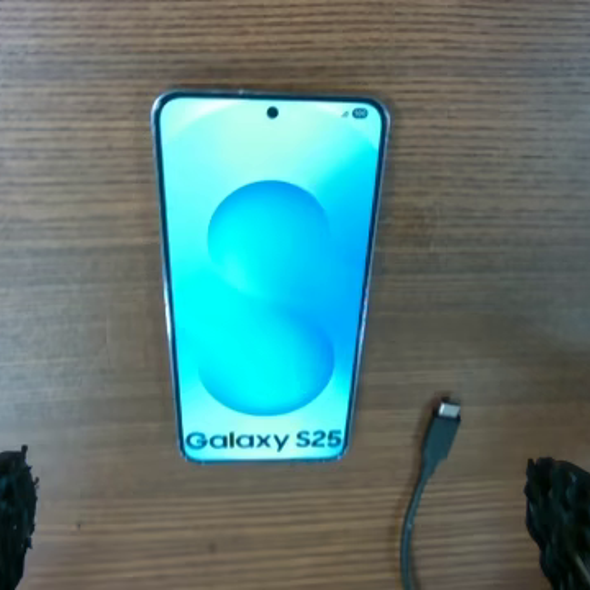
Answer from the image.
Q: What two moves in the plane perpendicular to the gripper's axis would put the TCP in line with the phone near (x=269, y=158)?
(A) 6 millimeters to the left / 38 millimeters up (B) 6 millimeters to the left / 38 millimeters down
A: (A)
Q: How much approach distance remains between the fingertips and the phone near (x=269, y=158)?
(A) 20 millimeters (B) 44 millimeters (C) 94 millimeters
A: (C)
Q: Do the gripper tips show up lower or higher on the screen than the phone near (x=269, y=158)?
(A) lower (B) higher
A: (A)
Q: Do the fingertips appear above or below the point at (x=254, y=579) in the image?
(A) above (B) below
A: (A)
